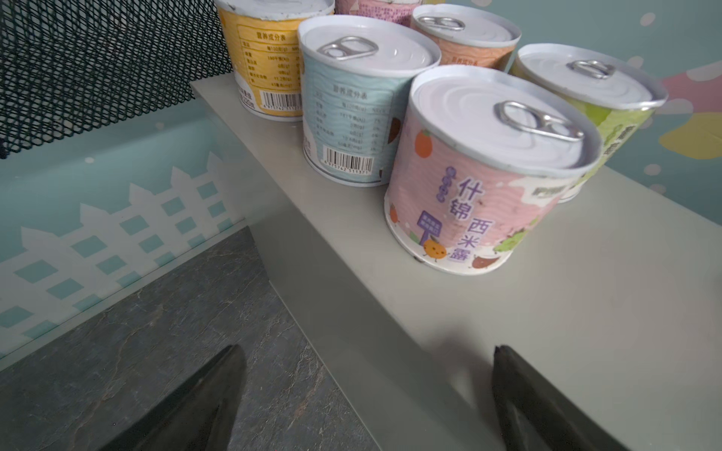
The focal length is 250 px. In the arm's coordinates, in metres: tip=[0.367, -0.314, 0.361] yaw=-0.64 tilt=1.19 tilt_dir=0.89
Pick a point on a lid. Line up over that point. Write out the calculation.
Lid: at (467, 25)
Going straight down, the gripper lands at: (342, 433)
Gap right in the picture ≈ 0.071 m
Gap up in the picture ≈ 0.190 m
Picture right, in the arm's axes = (cos(yaw), sin(yaw)) = (cos(-0.64), sin(-0.64)) = (0.802, -0.597)
Picture up, in the arm's axes = (-sin(yaw), cos(yaw)) = (0.597, 0.802)
Move = gap right × picture right + gap up × picture up = 0.071 × (0.802, -0.597) + 0.190 × (0.597, 0.802) = (0.170, 0.110) m
Target = tip + move = (0.367, -0.314) + (0.170, 0.110) = (0.537, -0.204) m
Length of the move = √(0.170² + 0.110²) = 0.202 m
Lined up to begin with (within 0.02 m)? 0.202 ≥ 0.02, so no
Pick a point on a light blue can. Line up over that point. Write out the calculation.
Light blue can: at (364, 58)
Going straight down, the gripper lands at: (342, 433)
Gap right in the picture ≈ -0.004 m
Gap up in the picture ≈ 0.108 m
Picture right, in the arm's axes = (cos(yaw), sin(yaw)) = (cos(-0.64), sin(-0.64)) = (0.802, -0.597)
Picture up, in the arm's axes = (-sin(yaw), cos(yaw)) = (0.597, 0.802)
Move = gap right × picture right + gap up × picture up = -0.004 × (0.802, -0.597) + 0.108 × (0.597, 0.802) = (0.061, 0.089) m
Target = tip + move = (0.367, -0.314) + (0.061, 0.089) = (0.428, -0.225) m
Length of the move = √(0.061² + 0.089²) = 0.108 m
Lined up to begin with (within 0.02 m)? 0.108 ≥ 0.02, so no
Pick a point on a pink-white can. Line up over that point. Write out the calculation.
Pink-white can: at (497, 146)
Going straight down, the gripper lands at: (342, 433)
Gap right in the picture ≈ 0.041 m
Gap up in the picture ≈ 0.048 m
Picture right, in the arm's axes = (cos(yaw), sin(yaw)) = (cos(-0.64), sin(-0.64)) = (0.802, -0.597)
Picture up, in the arm's axes = (-sin(yaw), cos(yaw)) = (0.597, 0.802)
Move = gap right × picture right + gap up × picture up = 0.041 × (0.802, -0.597) + 0.048 × (0.597, 0.802) = (0.062, 0.014) m
Target = tip + move = (0.367, -0.314) + (0.062, 0.014) = (0.429, -0.300) m
Length of the move = √(0.062² + 0.014²) = 0.064 m
Lined up to begin with (within 0.02 m)? 0.064 ≥ 0.02, so no
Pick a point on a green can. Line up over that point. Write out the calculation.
Green can: at (610, 90)
Going straight down, the gripper lands at: (342, 433)
Gap right in the picture ≈ 0.124 m
Gap up in the picture ≈ 0.106 m
Picture right, in the arm's axes = (cos(yaw), sin(yaw)) = (cos(-0.64), sin(-0.64)) = (0.802, -0.597)
Picture up, in the arm's axes = (-sin(yaw), cos(yaw)) = (0.597, 0.802)
Move = gap right × picture right + gap up × picture up = 0.124 × (0.802, -0.597) + 0.106 × (0.597, 0.802) = (0.163, 0.011) m
Target = tip + move = (0.367, -0.314) + (0.163, 0.011) = (0.530, -0.303) m
Length of the move = √(0.163² + 0.011²) = 0.163 m
Lined up to begin with (within 0.02 m)? 0.163 ≥ 0.02, so no
